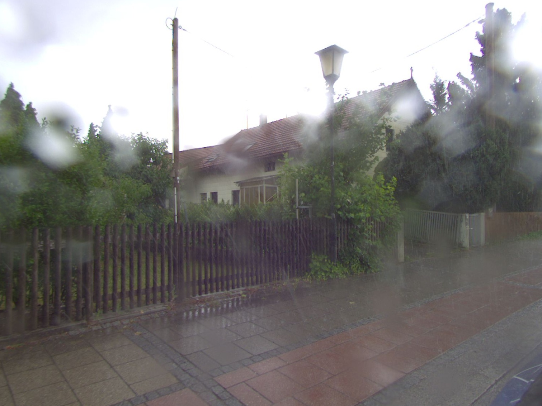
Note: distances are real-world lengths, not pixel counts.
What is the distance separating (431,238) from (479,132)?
3758 mm

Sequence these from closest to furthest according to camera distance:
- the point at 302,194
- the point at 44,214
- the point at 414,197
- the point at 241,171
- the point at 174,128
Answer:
the point at 44,214 → the point at 302,194 → the point at 174,128 → the point at 414,197 → the point at 241,171

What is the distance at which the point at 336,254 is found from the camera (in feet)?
23.0

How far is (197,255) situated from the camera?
824 centimetres

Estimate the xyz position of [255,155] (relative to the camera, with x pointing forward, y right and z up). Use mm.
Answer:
(19690, -850, 2516)

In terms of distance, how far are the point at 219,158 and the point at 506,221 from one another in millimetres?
15649

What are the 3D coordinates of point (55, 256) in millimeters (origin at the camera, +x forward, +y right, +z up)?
(3863, -2456, -586)

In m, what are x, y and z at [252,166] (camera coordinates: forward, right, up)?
(20.88, -1.09, 2.04)

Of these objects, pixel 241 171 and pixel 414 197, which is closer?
pixel 414 197

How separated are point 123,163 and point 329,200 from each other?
7.30 m

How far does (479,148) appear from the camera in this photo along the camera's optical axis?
39.3 feet

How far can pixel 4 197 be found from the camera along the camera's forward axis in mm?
3322

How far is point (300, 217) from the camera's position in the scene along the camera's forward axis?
7.57m

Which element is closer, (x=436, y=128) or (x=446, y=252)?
(x=446, y=252)

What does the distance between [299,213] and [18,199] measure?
549 cm

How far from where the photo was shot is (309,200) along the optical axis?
7.48 meters

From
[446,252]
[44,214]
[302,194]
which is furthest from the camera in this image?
[446,252]

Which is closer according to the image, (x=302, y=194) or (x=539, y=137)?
(x=302, y=194)

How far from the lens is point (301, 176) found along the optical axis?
736 centimetres

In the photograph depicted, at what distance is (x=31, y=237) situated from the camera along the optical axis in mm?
3759

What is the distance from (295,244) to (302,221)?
3.17 ft

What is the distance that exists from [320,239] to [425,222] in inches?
346

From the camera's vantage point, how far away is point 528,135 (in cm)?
1693
